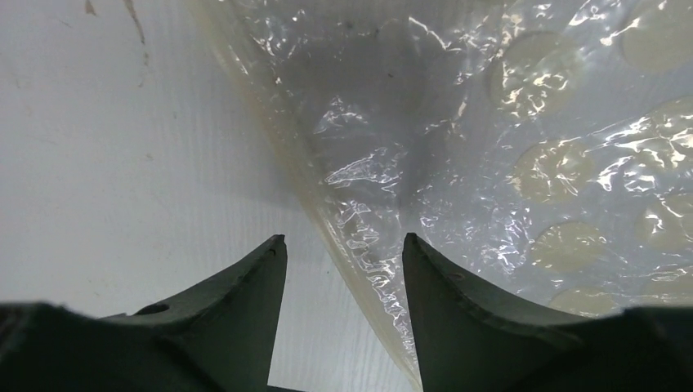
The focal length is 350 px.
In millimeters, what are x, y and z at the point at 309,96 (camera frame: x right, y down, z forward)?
(-12, -39, 139)

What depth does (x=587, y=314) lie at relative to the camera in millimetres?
179

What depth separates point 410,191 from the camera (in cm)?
15.5

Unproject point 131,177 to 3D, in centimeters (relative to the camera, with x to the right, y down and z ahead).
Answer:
(-10.1, -0.9, 17.0)

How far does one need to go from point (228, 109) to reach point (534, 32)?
11.7 cm

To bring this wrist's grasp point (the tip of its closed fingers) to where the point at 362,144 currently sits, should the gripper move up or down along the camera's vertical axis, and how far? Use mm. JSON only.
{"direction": "up", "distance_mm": 39}

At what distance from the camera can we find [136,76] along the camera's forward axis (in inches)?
5.68

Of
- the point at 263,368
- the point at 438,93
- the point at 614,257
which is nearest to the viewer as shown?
the point at 263,368

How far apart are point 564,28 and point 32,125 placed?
22.2 centimetres

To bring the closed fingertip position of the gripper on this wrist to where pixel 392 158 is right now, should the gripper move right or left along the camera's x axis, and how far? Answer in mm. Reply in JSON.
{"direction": "right", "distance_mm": 23}

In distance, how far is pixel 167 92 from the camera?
0.146 m

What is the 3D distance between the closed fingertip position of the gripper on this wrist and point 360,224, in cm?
2.2

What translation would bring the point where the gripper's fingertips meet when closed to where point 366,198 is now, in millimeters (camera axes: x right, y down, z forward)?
(13, -17, 10)

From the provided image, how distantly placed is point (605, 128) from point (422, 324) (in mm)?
100

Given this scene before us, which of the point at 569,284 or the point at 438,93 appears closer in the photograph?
the point at 438,93

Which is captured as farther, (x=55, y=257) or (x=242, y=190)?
(x=55, y=257)

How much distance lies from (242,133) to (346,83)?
5.0cm

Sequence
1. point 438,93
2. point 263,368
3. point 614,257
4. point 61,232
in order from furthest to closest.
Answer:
1. point 61,232
2. point 614,257
3. point 438,93
4. point 263,368

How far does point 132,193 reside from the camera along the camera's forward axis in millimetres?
175

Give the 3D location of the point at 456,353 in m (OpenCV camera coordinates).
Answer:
(0.025, 0.034, 0.076)

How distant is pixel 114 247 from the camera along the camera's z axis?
196mm

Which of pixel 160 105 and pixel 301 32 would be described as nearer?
pixel 301 32

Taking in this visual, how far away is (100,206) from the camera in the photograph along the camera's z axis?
0.598 ft

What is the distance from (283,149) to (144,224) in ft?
0.302

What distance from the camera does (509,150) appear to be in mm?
139

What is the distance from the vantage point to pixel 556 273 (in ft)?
0.550

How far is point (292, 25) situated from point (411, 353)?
18.8cm
